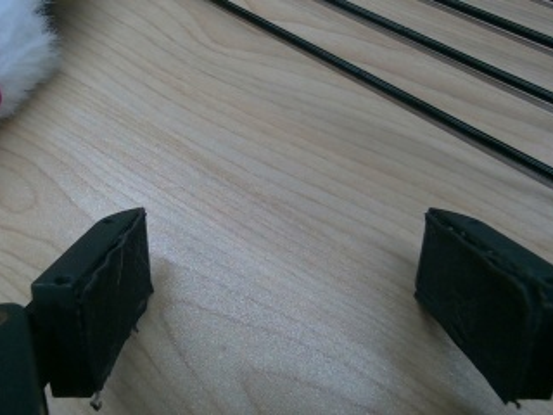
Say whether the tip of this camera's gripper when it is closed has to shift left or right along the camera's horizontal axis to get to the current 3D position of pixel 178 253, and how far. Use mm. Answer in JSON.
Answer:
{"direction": "left", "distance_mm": 30}

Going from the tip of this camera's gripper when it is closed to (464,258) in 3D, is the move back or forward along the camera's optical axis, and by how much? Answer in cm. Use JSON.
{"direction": "back", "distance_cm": 3.5}

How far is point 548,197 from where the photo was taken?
0.406 ft

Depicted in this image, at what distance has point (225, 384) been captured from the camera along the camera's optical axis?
0.306 ft

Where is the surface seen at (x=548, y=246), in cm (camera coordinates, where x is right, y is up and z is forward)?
(8.0, -1.2, 11.6)

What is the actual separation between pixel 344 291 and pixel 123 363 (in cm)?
6.2

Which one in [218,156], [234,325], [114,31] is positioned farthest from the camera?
[114,31]

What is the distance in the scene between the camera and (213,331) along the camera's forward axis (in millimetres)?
99

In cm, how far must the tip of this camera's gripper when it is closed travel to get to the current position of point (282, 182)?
1.9

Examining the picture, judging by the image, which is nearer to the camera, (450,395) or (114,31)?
(450,395)

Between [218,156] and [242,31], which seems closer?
[218,156]

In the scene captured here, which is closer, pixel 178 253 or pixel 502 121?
pixel 178 253

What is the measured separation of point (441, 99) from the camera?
142mm

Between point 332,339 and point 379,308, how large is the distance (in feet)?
0.05

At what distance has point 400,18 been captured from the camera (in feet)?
0.54

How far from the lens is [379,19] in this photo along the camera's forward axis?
16.0 centimetres

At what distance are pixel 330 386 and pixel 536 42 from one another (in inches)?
6.20

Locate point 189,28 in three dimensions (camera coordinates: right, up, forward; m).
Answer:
(-0.037, 0.076, 0.157)

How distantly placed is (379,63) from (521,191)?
6.9cm

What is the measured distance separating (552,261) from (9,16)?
188mm

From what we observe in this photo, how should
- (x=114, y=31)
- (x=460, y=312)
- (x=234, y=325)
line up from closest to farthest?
(x=460, y=312) < (x=234, y=325) < (x=114, y=31)

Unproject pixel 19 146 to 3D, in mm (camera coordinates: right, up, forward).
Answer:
(-89, 21, 124)

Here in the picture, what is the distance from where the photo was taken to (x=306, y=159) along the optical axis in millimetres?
127

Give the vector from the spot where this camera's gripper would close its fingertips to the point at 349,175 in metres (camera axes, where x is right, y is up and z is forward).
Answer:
(0.023, 0.019, 0.012)

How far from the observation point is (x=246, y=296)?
0.10m

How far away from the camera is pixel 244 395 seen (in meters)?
0.09

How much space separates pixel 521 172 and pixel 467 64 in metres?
0.05
